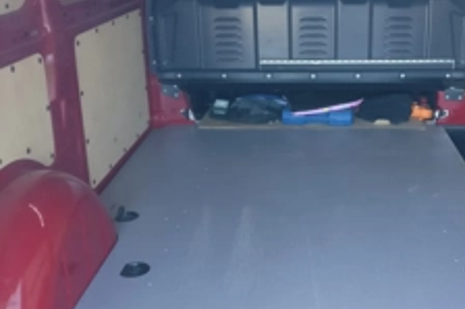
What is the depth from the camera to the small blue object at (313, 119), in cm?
353.3
